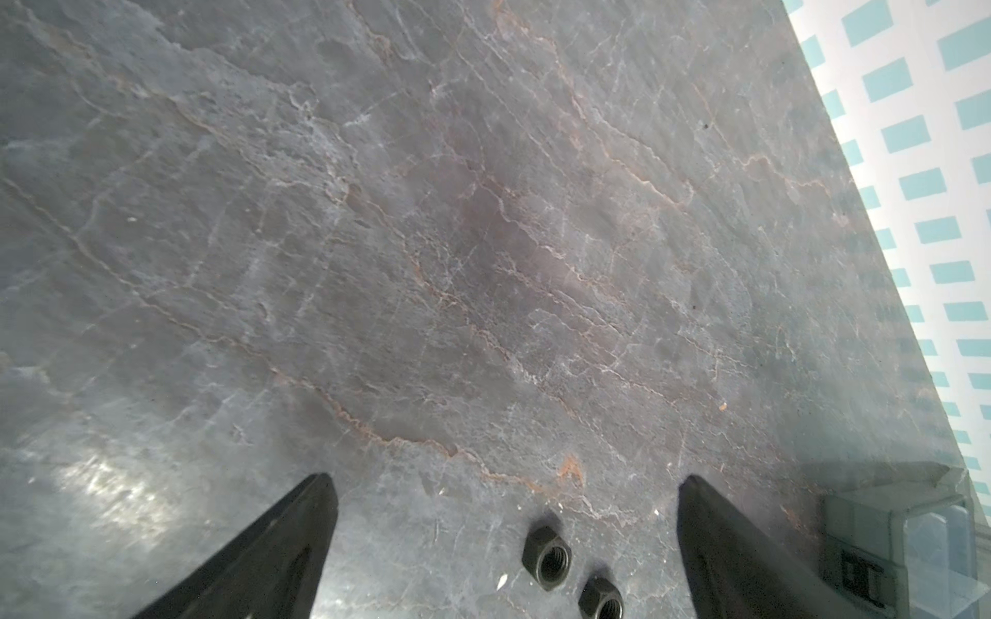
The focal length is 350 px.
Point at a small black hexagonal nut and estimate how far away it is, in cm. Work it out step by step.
Pixel: (545, 549)
Endpoints: (529, 571), (564, 542)
Span in the image = √((564 - 529)² + (571 - 542)²) = 45 px
Real span ≈ 2.0 cm
Depth = focal length · real span / span in the image = 350 · 2.0 / 45 = 15.6 cm
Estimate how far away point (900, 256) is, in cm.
44.0
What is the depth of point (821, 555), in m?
0.302
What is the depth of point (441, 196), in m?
0.164
